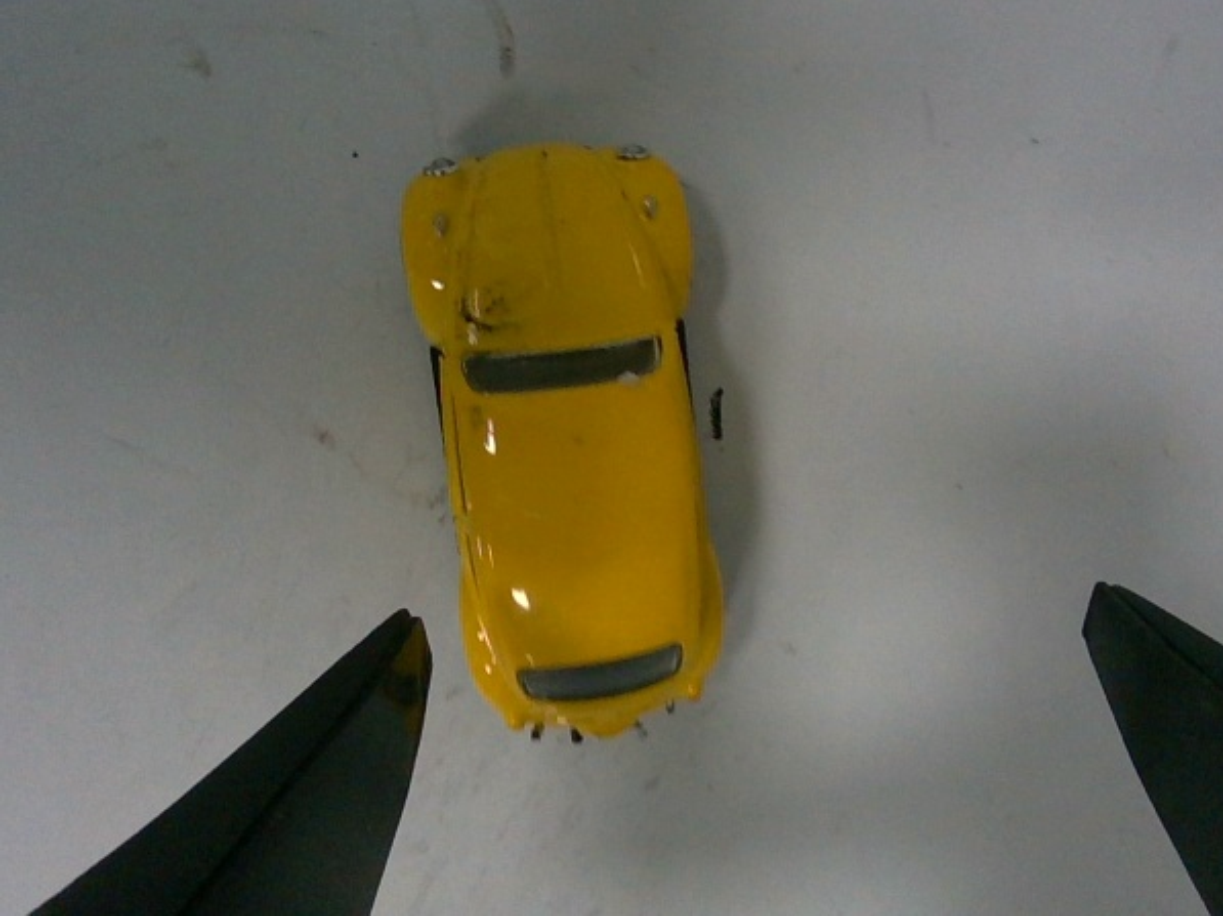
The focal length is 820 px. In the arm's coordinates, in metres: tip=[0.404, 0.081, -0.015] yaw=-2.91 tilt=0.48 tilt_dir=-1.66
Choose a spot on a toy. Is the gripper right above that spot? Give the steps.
Toy: at (564, 435)
Going straight down, the gripper lands at: (680, 569)
Error right in the picture: about -0.018 m
Error up in the picture: about 0.020 m
Picture right, in the arm's axes = (cos(yaw), sin(yaw)) = (cos(-2.91), sin(-2.91)) = (-0.973, -0.230)
Picture up, in the arm's axes = (-sin(yaw), cos(yaw)) = (0.230, -0.973)
Move = error right * picture right + error up * picture up = -0.018 * (-0.973, -0.230) + 0.020 * (0.230, -0.973) = (0.022, -0.015) m
Goal = tip + move = (0.404, 0.081) + (0.022, -0.015) = (0.426, 0.066) m
Length of the move = sqrt(0.022^2 + (-0.015)^2) = 0.027 m
Lined up (within 0.02 m)? 0.027 >= 0.02, so no
